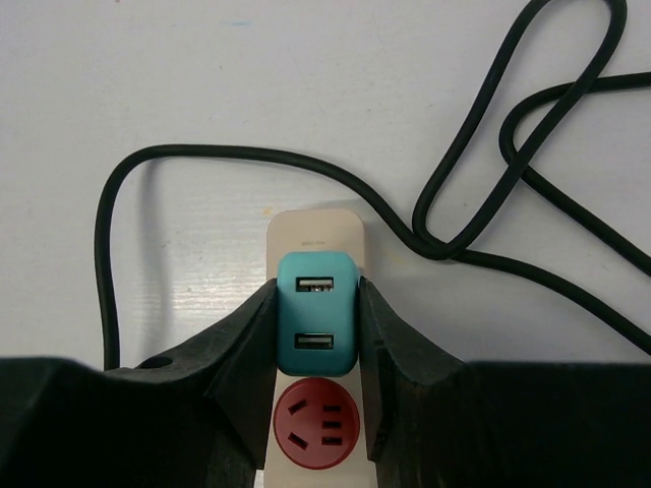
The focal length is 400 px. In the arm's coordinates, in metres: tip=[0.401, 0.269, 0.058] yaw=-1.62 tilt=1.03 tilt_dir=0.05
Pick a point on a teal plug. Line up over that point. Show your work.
Teal plug: at (316, 323)
Where the gripper would land: (319, 291)
Error right in the image ≈ 0.004 m
Error up in the image ≈ -0.011 m
Image right, in the arm's axes = (cos(yaw), sin(yaw)) = (cos(-1.62), sin(-1.62)) = (-0.049, -0.999)
Image up, in the arm's axes = (-sin(yaw), cos(yaw)) = (0.999, -0.049)
Move = error right × image right + error up × image up = 0.004 × (-0.049, -0.999) + (-0.011) × (0.999, -0.049) = (-0.011, -0.003) m
Target = tip + move = (0.401, 0.269) + (-0.011, -0.003) = (0.390, 0.266) m
Distance to move = √((-0.011)² + (-0.003)²) = 0.011 m
Lined up before the move (within 0.02 m)? 0.011 < 0.02, so yes
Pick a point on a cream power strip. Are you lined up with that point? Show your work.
Cream power strip: at (315, 226)
Where the gripper would land: (319, 291)
Error right in the image ≈ -0.006 m
Error up in the image ≈ 0.030 m
Image right, in the arm's axes = (cos(yaw), sin(yaw)) = (cos(-1.62), sin(-1.62)) = (-0.049, -0.999)
Image up, in the arm's axes = (-sin(yaw), cos(yaw)) = (0.999, -0.049)
Move = error right × image right + error up × image up = -0.006 × (-0.049, -0.999) + 0.030 × (0.999, -0.049) = (0.030, 0.005) m
Target = tip + move = (0.401, 0.269) + (0.030, 0.005) = (0.431, 0.274) m
Distance to move = √(0.030² + 0.005²) = 0.030 m
Lined up (within 0.02 m)? 0.030 ≥ 0.02, so no
